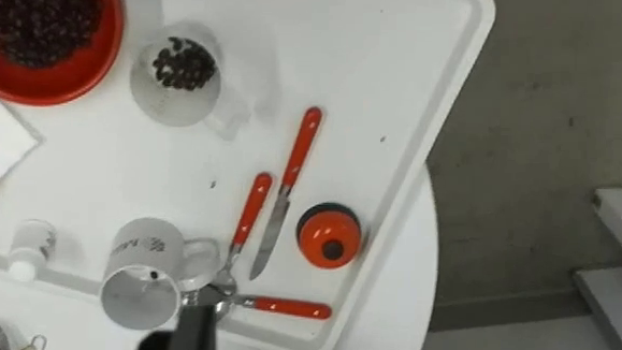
range to the handle at (230, 115) (centimetres)	80.0
the white bottle at (32, 249) z distance from camera (centimetres)	79.7
measured depth of the orange timer at (330, 236) (centimetres)	82.0
nearer of pixel (29, 292) and pixel (102, 38)	pixel (102, 38)
lens-to-white tray at (330, 19) distance (centimetres)	76.8
